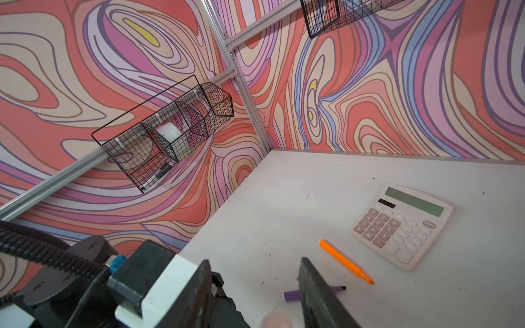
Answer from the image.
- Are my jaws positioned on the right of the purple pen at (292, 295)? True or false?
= False
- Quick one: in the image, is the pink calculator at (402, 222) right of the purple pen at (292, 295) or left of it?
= right
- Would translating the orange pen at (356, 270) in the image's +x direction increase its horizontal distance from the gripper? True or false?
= True
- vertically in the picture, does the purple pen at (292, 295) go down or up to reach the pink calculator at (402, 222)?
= up
